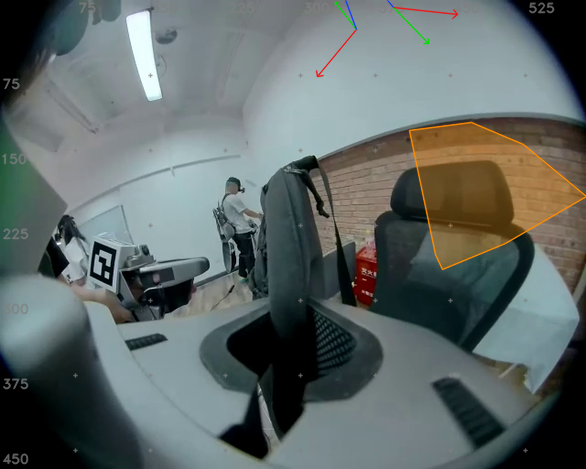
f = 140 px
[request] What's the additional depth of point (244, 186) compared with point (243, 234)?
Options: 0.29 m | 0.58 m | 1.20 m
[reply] 0.58 m
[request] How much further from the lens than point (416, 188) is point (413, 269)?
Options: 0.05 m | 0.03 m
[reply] 0.05 m
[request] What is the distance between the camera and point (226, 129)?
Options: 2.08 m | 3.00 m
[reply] 2.08 m
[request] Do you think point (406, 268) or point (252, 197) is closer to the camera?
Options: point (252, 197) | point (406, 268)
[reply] point (406, 268)
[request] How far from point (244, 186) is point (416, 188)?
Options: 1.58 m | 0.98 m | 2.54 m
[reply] 2.54 m
